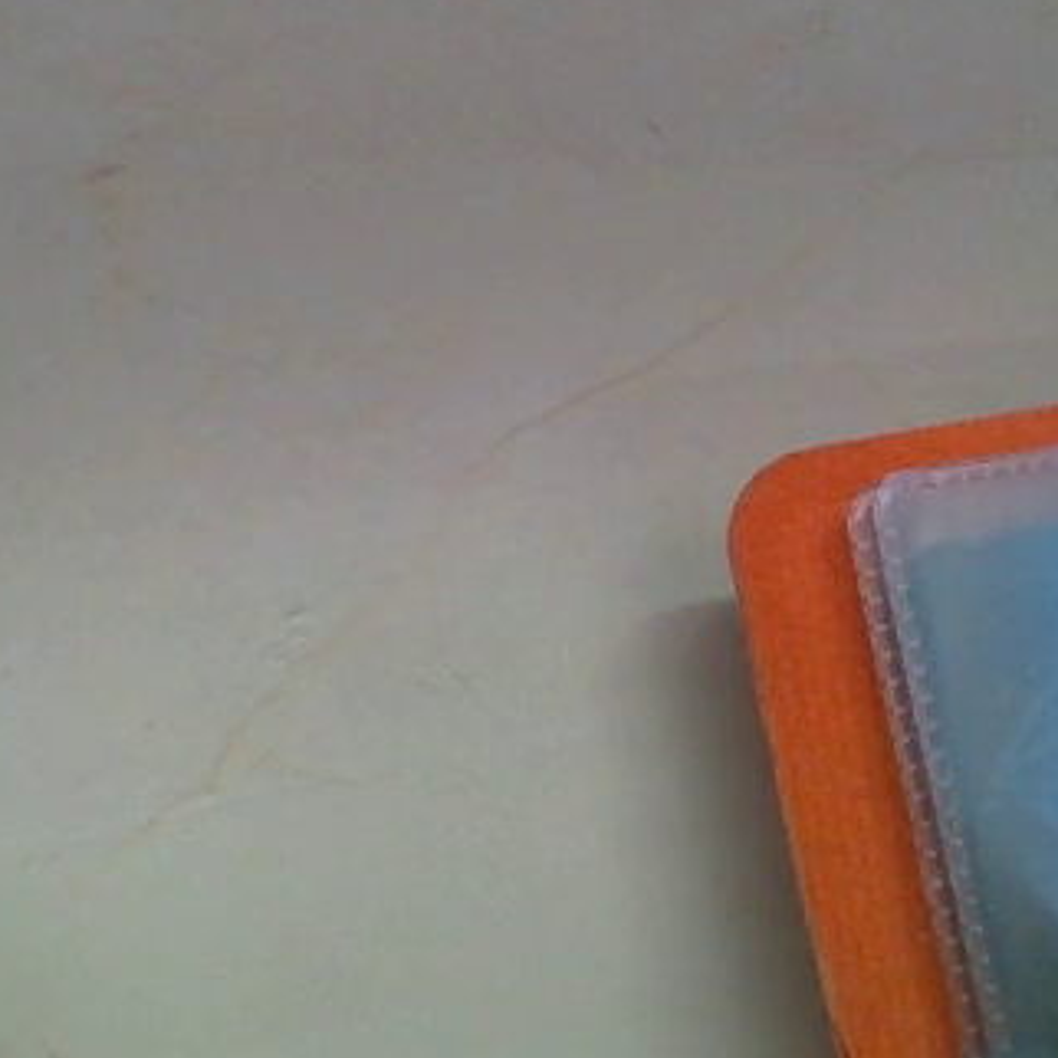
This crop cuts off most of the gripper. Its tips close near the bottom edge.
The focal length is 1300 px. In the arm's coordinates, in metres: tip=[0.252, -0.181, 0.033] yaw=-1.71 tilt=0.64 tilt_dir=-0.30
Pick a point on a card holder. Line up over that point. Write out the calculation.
Card holder: pixel (793, 734)
Spot straight below the gripper: (488, 973)
Error right in the image ≈ 0.022 m
Error up in the image ≈ 0.019 m
Image right, in the arm's axes = (cos(yaw), sin(yaw)) = (cos(-1.71), sin(-1.71)) = (-0.139, -0.990)
Image up, in the arm's axes = (-sin(yaw), cos(yaw)) = (0.990, -0.139)
Move = error right × image right + error up × image up = 0.022 × (-0.139, -0.990) + 0.019 × (0.990, -0.139) = (0.016, -0.024) m
Target = tip + move = (0.252, -0.181) + (0.016, -0.024) = (0.268, -0.205) m
Length of the move = √(0.016² + (-0.024)²) = 0.029 m
Lined up before the move (within 0.02 m)? 0.029 ≥ 0.02, so no
